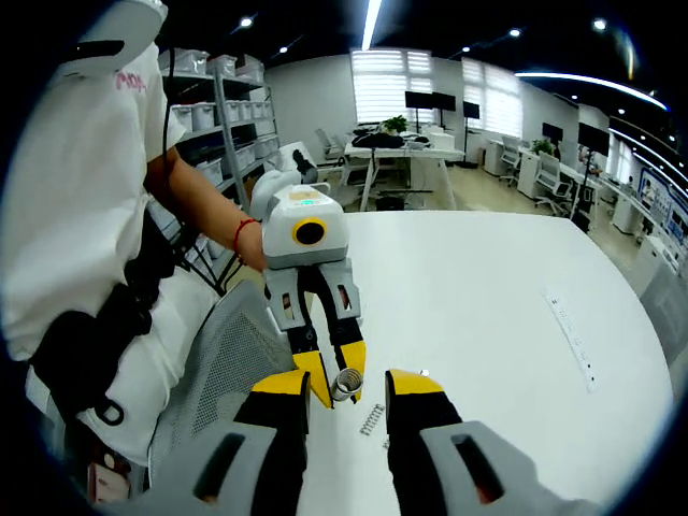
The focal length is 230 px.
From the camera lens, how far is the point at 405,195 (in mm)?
2767

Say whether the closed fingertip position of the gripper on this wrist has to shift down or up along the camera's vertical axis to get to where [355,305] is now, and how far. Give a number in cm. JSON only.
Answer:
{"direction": "up", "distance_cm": 2.7}

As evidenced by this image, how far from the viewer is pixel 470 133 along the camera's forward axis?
3734 millimetres

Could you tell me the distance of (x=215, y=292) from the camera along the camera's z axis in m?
0.323

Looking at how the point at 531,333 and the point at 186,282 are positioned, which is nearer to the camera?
the point at 186,282

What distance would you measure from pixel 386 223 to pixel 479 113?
191.97 inches

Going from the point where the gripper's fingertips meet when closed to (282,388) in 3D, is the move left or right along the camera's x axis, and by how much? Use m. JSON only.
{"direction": "left", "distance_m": 0.032}

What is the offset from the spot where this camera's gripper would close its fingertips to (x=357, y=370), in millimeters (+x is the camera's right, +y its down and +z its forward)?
(2, 17, 34)

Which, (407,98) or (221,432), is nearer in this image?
(221,432)

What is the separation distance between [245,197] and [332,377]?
218.3cm

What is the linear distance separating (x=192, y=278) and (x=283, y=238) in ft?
0.596

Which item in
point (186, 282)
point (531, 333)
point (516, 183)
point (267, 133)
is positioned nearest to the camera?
point (186, 282)

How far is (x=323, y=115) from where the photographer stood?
374.5 cm

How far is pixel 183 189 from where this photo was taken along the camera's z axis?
26.3cm

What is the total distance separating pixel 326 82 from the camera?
331.8 cm

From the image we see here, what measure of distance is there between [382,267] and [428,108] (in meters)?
4.377

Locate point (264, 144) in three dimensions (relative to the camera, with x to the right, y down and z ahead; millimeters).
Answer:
(-1085, -1570, 2475)

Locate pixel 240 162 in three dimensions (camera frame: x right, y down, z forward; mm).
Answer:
(-1142, -1084, 2001)

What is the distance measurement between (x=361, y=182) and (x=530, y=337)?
2320 mm

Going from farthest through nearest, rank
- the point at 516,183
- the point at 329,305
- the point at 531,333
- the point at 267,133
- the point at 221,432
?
the point at 516,183
the point at 267,133
the point at 531,333
the point at 329,305
the point at 221,432

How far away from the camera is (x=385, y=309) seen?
45.1cm

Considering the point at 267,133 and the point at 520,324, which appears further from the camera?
the point at 267,133

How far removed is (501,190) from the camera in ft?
10.004

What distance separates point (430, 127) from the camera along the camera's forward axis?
7.021ft

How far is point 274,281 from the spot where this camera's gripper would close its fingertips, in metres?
0.110

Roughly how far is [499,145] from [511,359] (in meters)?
4.704

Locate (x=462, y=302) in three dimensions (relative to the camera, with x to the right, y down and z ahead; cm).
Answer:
(24.5, 7.9, 44.0)
